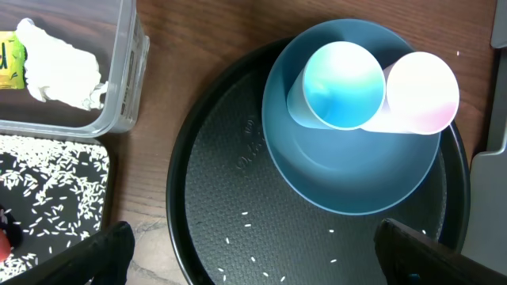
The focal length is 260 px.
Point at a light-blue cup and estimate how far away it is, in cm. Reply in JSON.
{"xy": [337, 93], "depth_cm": 26.9}
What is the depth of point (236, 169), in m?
0.284
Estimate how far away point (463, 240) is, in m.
0.315
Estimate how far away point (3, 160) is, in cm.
24.6
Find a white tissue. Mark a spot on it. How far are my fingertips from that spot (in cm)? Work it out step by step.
Where the fingertips would meet: pixel (252, 234), depth ~ 9.5 cm
White tissue: pixel (62, 75), depth ~ 23.4 cm
Ahead = object depth - fingertip depth = 23.4 - 9.5 = 13.9 cm
Right of the fingertips ~ -17.6 cm
Down from the fingertips ~ -9.6 cm
Distance = sqrt(ahead**2 + right**2 + down**2) = sqrt(13.9**2 + (-17.6)**2 + (-9.6)**2) = 24.4 cm
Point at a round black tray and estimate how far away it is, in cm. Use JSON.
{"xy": [226, 182], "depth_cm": 28.2}
